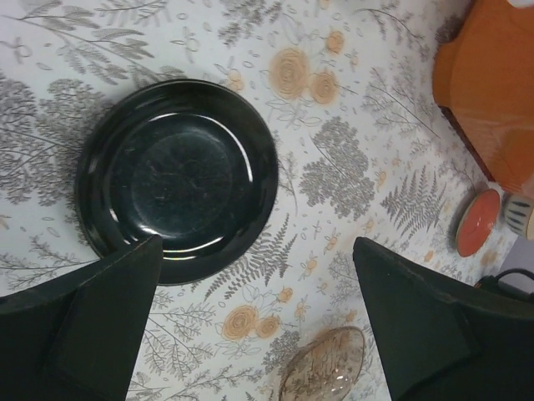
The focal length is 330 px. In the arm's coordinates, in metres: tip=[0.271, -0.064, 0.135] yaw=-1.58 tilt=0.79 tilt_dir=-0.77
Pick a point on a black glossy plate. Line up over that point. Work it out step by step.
Black glossy plate: pixel (178, 166)
Where the gripper would land: (168, 184)
Offset right in the picture ≈ 0.009 m
Offset up in the picture ≈ 0.012 m
Picture right, in the arm's axes = (cos(yaw), sin(yaw)) = (cos(-1.58), sin(-1.58)) = (-0.009, -1.000)
Picture up, in the arm's axes = (-sin(yaw), cos(yaw)) = (1.000, -0.009)
Move = offset right * picture right + offset up * picture up = 0.009 * (-0.009, -1.000) + 0.012 * (1.000, -0.009) = (0.012, -0.009) m
Target = tip + move = (0.271, -0.064) + (0.012, -0.009) = (0.283, -0.073) m
Distance to move = sqrt(0.012^2 + (-0.009)^2) = 0.015 m
Lined up before moving (within 0.02 m)? 0.015 < 0.02, so yes
